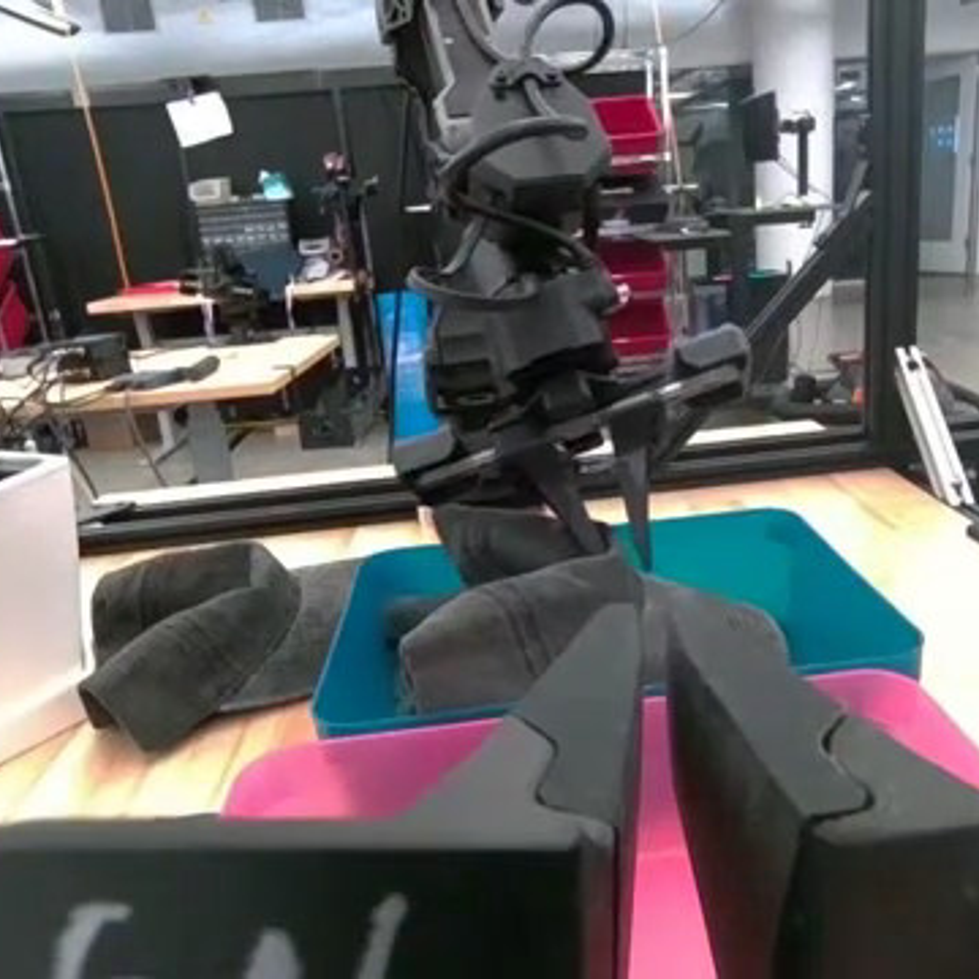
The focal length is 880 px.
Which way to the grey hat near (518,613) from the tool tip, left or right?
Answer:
Left.
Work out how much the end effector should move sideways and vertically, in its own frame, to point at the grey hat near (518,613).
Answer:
Left by 3.6 cm / down by 12.0 cm.
